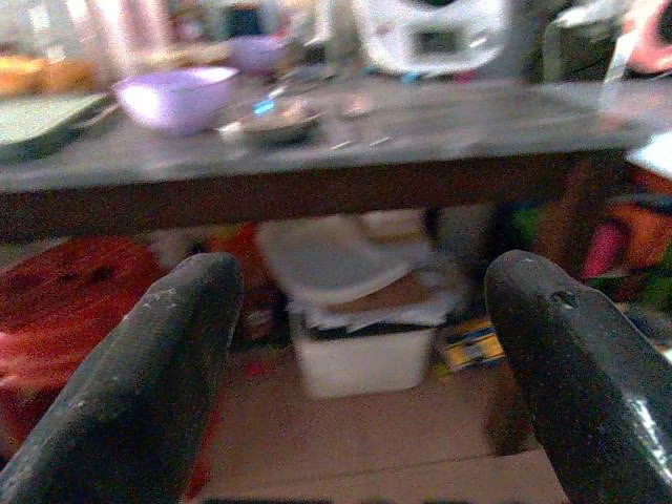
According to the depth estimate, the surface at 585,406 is 6.4cm from the camera.
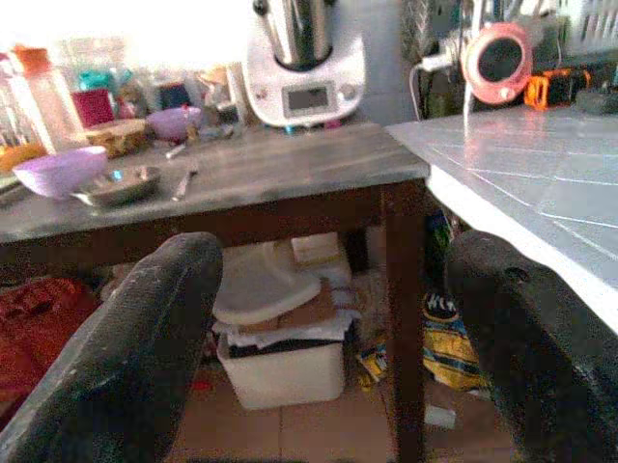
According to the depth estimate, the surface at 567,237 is 33.0cm from the camera.
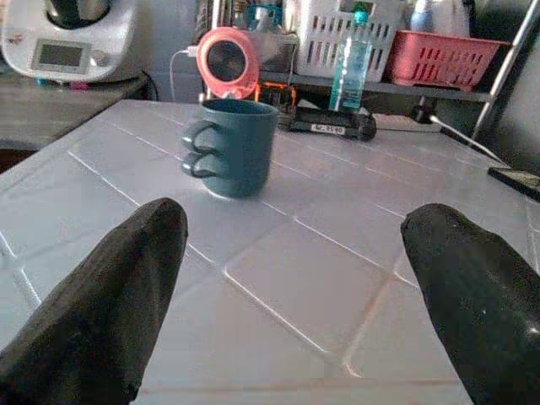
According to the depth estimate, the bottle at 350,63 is 72.3cm from the camera.
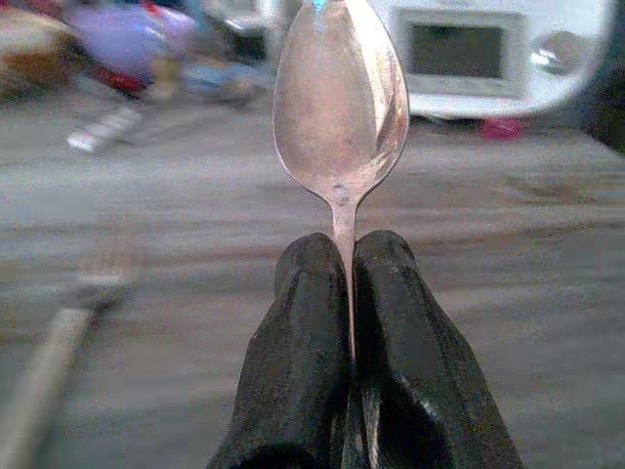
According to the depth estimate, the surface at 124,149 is 32.8cm from the camera.
